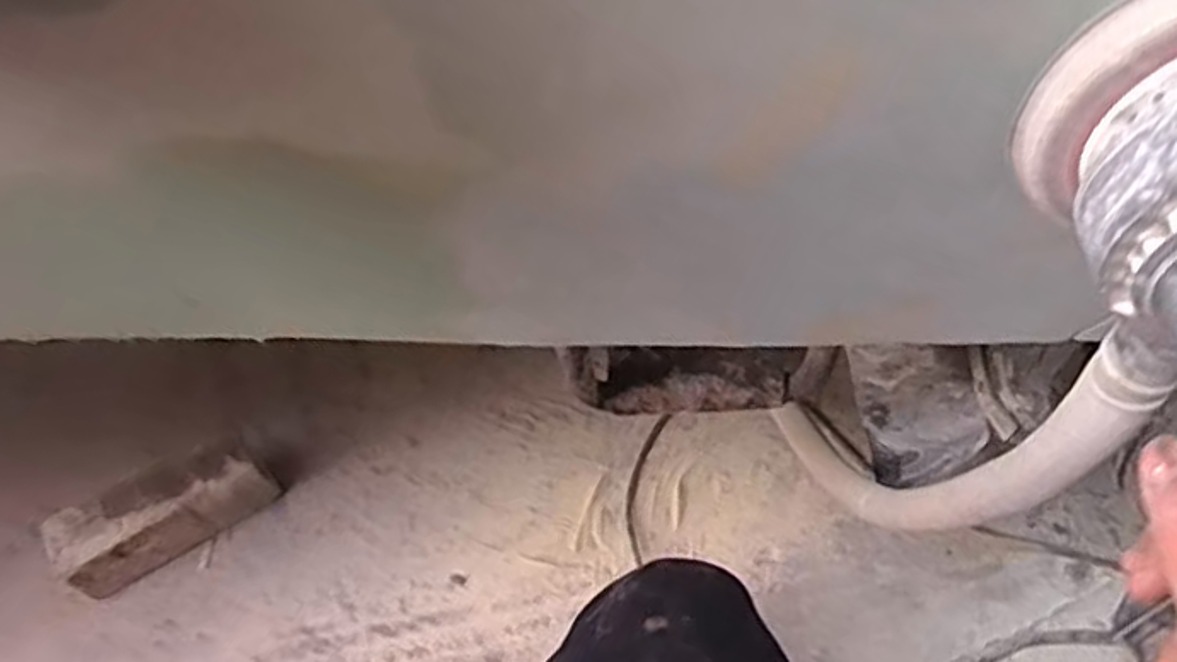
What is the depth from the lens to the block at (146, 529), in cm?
104.1
